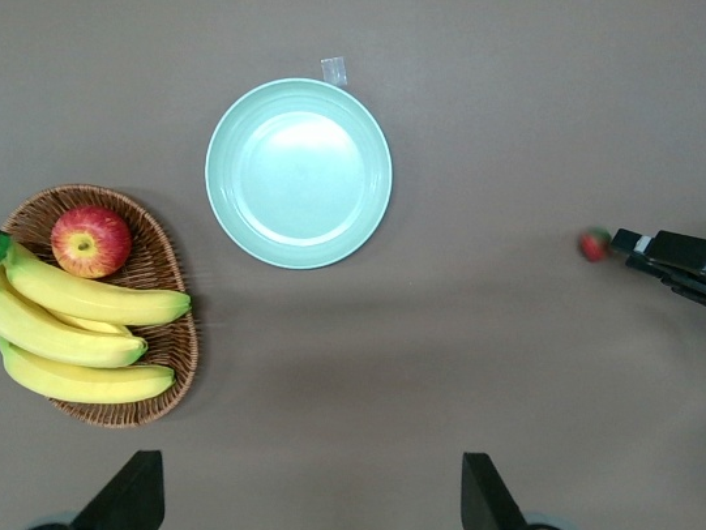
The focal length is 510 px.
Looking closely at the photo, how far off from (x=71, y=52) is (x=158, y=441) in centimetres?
45.4

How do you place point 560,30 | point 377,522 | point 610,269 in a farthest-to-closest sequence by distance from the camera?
point 377,522
point 610,269
point 560,30

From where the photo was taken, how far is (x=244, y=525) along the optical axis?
0.627m

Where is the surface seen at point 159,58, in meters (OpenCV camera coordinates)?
(-0.206, -0.221, 0.537)

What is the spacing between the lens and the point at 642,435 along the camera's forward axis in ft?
1.972

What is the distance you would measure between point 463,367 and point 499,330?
5.9 centimetres

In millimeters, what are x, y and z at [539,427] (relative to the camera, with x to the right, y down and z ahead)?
(222, 194, 601)

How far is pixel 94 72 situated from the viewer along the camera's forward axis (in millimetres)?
540

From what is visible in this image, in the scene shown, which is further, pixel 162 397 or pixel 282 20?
pixel 162 397

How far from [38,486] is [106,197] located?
1.264 feet

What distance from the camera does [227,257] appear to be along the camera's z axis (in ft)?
1.873

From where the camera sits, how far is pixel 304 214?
553 millimetres

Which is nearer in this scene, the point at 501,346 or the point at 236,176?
the point at 236,176

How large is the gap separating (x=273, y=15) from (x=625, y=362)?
0.551m

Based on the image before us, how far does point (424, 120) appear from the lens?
1.789ft

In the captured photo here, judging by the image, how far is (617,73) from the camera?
1.757ft

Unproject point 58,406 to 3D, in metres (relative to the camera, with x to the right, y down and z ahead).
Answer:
(-0.341, 0.164, 0.573)

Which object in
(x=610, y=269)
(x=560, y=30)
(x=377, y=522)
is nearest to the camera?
(x=560, y=30)

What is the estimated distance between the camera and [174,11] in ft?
1.735

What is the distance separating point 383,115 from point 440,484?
441 millimetres

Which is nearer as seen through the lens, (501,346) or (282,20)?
(282,20)

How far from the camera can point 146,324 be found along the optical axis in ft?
1.747

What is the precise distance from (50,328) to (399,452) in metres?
0.412
